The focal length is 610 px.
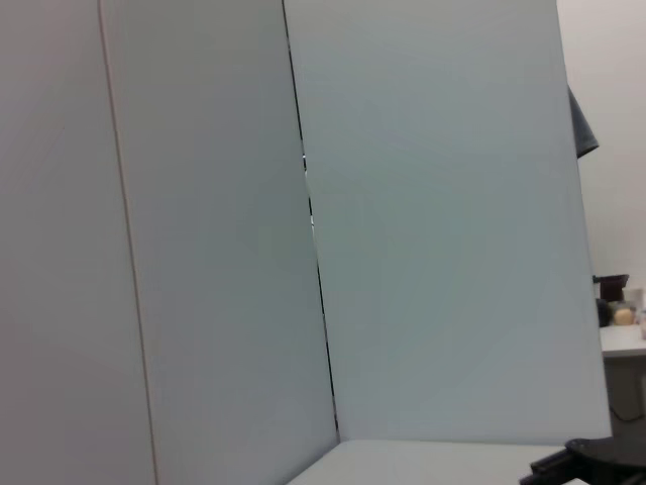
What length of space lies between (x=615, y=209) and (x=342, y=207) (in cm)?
204.2

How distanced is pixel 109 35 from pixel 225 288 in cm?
31.6

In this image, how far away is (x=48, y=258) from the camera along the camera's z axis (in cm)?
54.9

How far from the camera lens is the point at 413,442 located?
93.9 cm

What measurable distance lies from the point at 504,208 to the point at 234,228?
0.376 meters

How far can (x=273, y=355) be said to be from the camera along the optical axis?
0.847 metres

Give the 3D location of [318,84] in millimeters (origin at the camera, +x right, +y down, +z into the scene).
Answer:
(4, -254, 976)

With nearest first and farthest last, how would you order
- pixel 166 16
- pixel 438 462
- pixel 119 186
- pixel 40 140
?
1. pixel 40 140
2. pixel 119 186
3. pixel 166 16
4. pixel 438 462

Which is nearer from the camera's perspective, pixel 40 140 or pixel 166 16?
pixel 40 140

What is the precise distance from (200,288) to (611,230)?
2349mm

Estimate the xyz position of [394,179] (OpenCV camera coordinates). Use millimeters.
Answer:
(118, -99, 930)

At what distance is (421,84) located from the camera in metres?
0.903

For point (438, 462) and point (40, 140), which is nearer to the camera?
point (40, 140)

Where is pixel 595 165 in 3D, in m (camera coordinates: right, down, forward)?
(1.189, -0.340, 2.646)

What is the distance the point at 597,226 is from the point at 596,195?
0.440ft

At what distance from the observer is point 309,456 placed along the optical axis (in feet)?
2.974

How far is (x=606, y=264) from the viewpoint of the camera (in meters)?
2.645

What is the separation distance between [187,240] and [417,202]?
367 mm

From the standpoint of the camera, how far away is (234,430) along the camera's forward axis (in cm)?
75.6

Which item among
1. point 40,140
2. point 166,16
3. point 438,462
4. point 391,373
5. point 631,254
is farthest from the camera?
point 631,254

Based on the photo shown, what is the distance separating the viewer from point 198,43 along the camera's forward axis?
0.778 m

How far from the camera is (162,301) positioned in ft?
2.189
